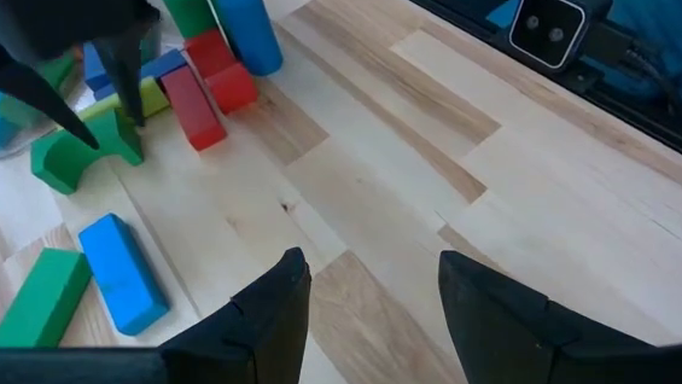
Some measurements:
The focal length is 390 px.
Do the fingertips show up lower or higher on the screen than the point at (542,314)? Higher
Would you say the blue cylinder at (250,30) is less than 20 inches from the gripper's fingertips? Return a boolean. True
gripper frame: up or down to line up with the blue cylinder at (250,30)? Up
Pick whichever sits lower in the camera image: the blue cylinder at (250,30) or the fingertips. The fingertips
